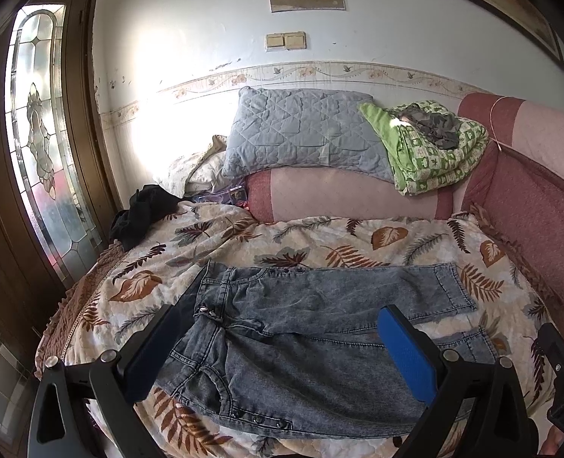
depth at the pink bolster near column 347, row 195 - 772 mm
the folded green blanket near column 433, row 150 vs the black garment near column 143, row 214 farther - the black garment
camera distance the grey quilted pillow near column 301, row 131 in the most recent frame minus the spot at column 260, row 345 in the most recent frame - 385 mm
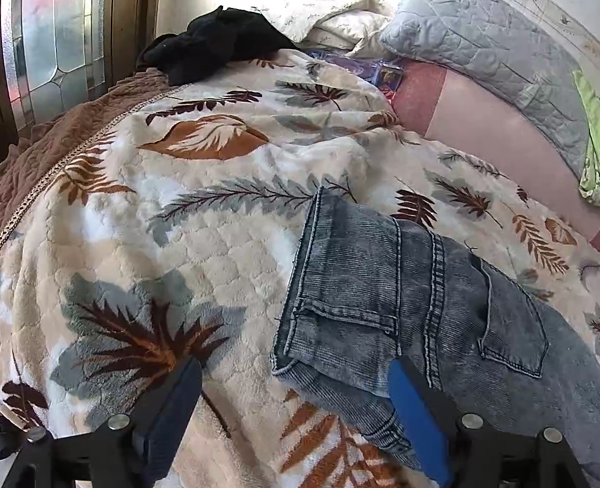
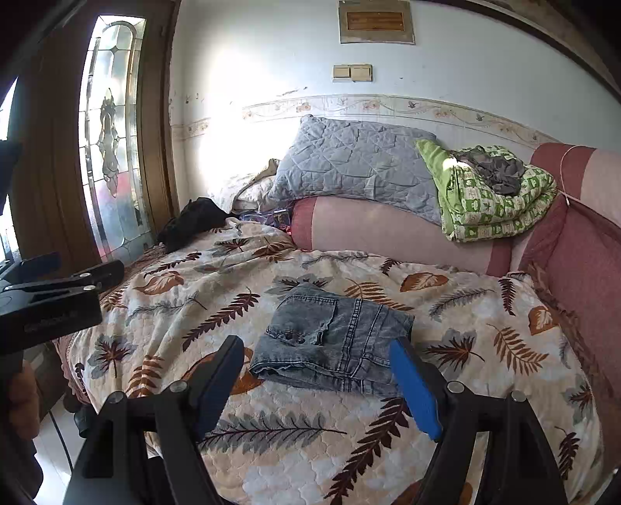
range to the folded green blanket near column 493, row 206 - 506 mm
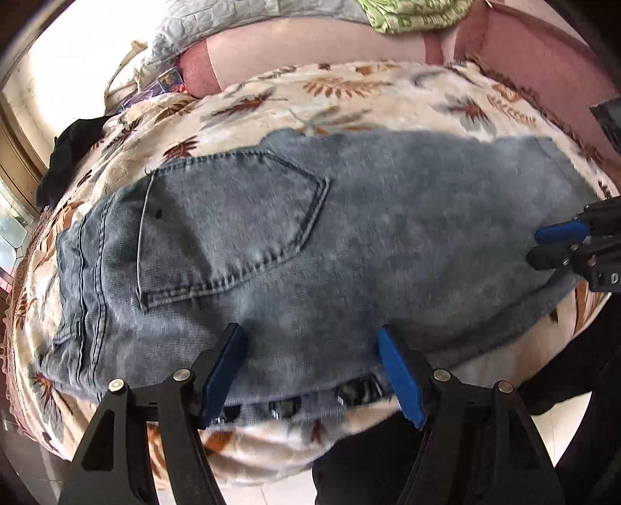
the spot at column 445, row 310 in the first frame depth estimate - 390 mm
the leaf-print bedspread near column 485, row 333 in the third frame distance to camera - 410 mm
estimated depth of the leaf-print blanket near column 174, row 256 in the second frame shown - 230 mm
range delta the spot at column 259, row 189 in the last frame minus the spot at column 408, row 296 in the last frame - 31 mm
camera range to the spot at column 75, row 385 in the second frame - 146 mm
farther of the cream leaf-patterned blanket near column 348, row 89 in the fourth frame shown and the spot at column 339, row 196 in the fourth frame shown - the cream leaf-patterned blanket near column 348, row 89 in the fourth frame shown
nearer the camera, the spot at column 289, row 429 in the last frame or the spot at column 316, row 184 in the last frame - the spot at column 289, row 429 in the last frame
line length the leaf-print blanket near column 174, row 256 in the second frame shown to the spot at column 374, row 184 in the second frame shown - 259 mm
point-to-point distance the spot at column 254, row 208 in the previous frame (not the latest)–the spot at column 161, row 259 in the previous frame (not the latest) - 403 mm
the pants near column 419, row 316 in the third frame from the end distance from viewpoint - 192 mm
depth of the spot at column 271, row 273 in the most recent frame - 125 mm
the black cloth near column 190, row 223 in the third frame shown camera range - 829 mm
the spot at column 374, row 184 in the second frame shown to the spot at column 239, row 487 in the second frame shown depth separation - 242 mm
